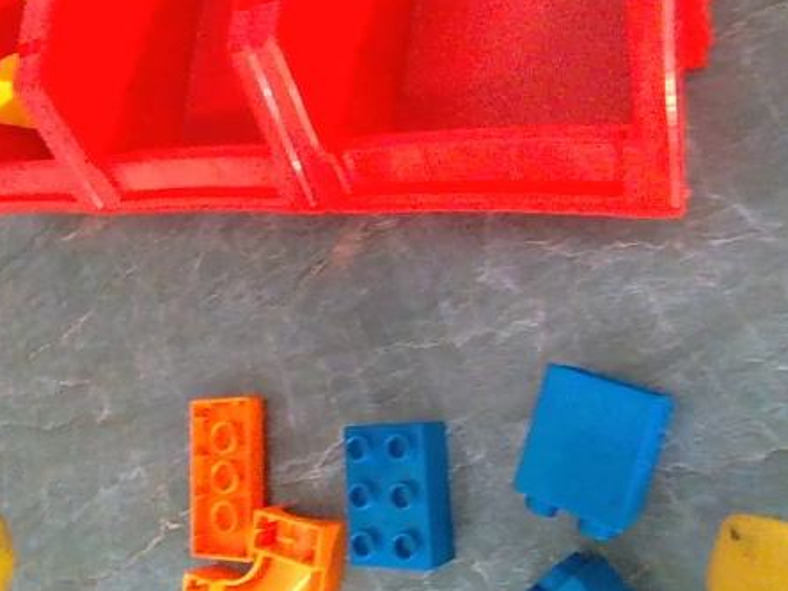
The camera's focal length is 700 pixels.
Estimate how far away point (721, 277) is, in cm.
20.8
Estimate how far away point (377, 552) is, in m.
0.235
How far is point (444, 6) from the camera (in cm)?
27.0
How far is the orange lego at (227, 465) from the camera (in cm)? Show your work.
Actual size ≈ 6.5 cm
Opposite edges: (227, 398), (227, 559)
Size in pixels = 559 - 398 = 161 px
Distance from the camera = focal length * actual size / size in pixels = 700 * 6.5 / 161 = 28.3 cm
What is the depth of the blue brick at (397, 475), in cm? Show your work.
Actual size ≈ 4.6 cm
Opposite edges: (396, 425), (401, 567)
Size in pixels = sqrt((401 - 396)^2 + (567 - 425)^2) = 142 px
Distance from the camera = focal length * actual size / size in pixels = 700 * 4.6 / 142 = 22.7 cm
